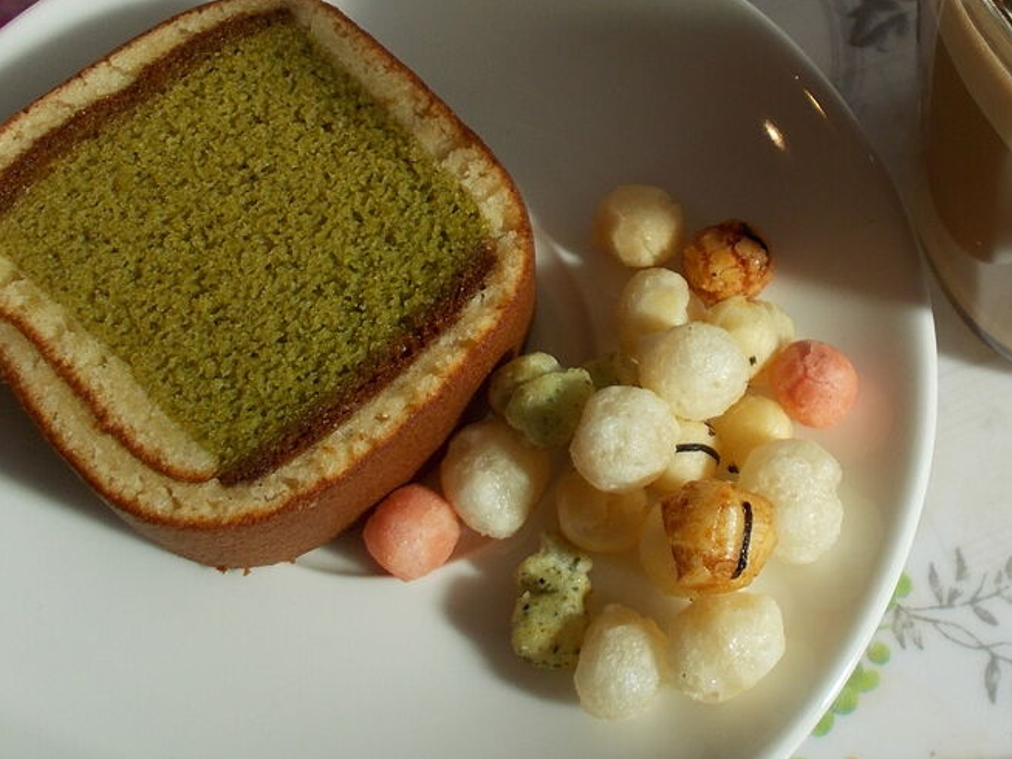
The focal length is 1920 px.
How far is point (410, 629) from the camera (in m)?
0.183
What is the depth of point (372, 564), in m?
0.187
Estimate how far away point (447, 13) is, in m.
0.210
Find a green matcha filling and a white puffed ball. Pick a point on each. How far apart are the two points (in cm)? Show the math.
Green matcha filling: at (246, 239), depth ≈ 19.4 cm
White puffed ball: at (799, 494), depth ≈ 18.0 cm
Difference across the image ≈ 6.0 cm
Depth difference = 19.4 - 18.0 = 1.4 cm
Straight-line distance = sqrt(difference across the image^2 + depth difference^2) = sqrt(6.0^2 + 1.4^2) = 6.2 cm
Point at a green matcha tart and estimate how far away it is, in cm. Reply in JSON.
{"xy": [243, 274], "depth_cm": 19.2}
